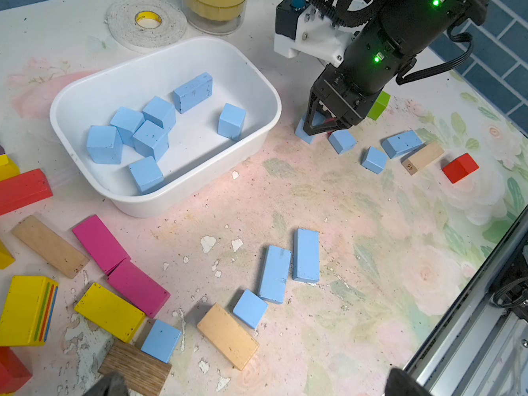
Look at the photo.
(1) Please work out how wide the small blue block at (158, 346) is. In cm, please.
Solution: About 2.8 cm.
